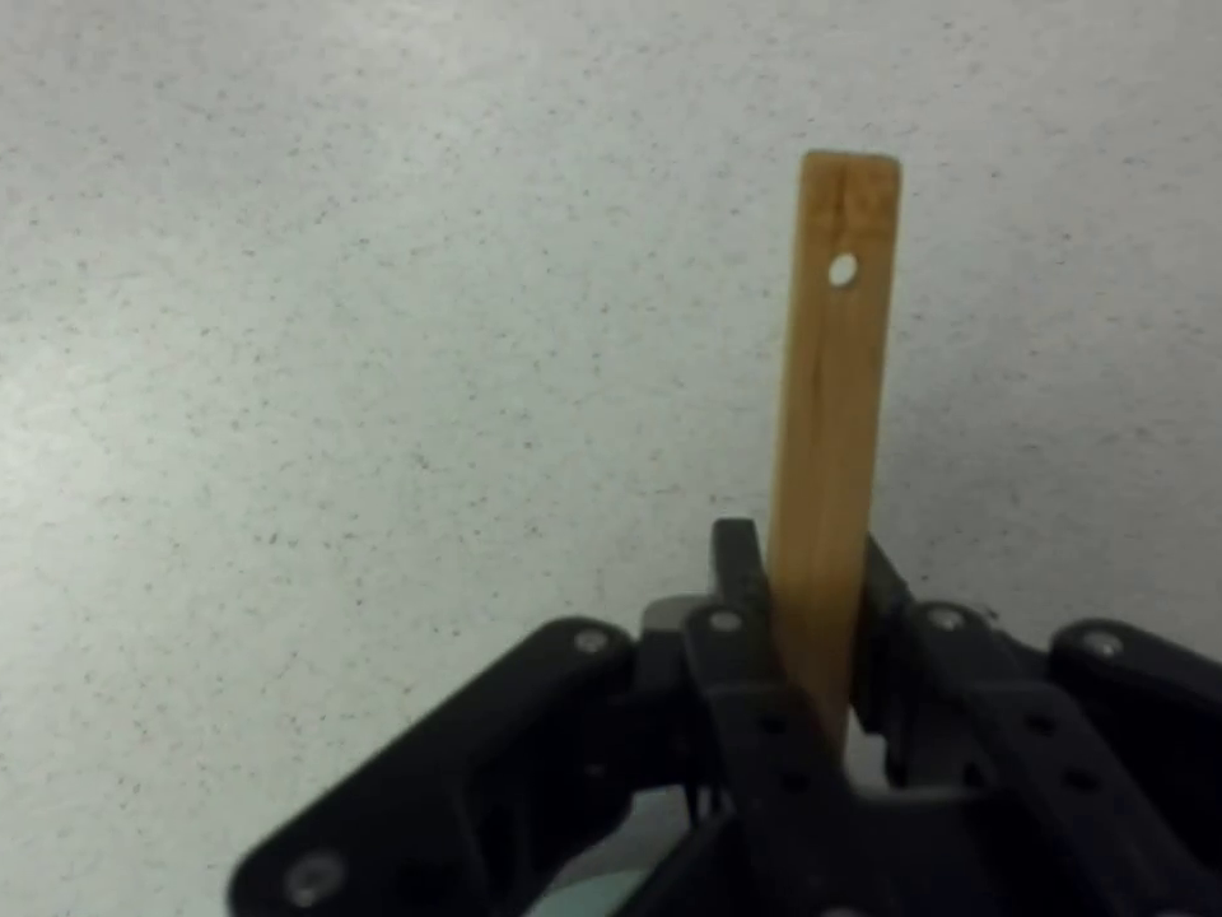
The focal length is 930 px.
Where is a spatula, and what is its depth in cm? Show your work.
Location: (838, 383)
Opposite edges: (775, 445), (874, 454)
Span in pixels = √((874 − 775)² + (454 − 445)²) = 99 px
Actual span ≈ 1.4 cm
Depth = focal length × actual span / span in pixels = 930 × 1.4 / 99 = 13.2 cm
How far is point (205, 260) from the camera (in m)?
0.275
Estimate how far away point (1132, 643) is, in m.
0.119
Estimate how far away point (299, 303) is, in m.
0.280
